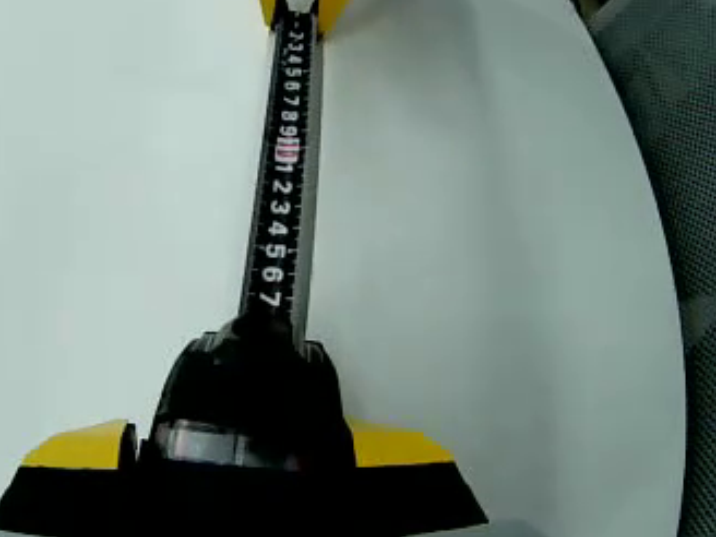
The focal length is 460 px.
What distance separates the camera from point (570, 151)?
0.23 meters

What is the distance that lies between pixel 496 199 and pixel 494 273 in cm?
3.8

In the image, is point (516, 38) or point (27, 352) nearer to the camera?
point (27, 352)

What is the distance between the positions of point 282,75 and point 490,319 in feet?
0.52

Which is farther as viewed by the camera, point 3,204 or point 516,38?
point 516,38

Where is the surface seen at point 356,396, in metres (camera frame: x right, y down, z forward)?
(0.001, 0.050, 0.176)

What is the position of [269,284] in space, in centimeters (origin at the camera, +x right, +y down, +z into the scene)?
(-3.5, 0.7, 18.1)

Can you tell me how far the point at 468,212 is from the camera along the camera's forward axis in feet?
0.69

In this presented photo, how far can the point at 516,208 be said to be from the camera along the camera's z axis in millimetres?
216

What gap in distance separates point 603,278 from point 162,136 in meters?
0.23

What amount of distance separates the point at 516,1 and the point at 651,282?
21.4cm

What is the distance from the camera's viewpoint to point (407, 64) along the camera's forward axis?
0.24 metres

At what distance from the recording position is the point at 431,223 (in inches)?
8.13

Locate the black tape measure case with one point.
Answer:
(243,463)

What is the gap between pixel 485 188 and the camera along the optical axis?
0.22 meters

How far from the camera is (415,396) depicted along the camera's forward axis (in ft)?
0.59

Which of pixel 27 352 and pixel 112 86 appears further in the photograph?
pixel 112 86

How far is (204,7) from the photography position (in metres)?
0.24
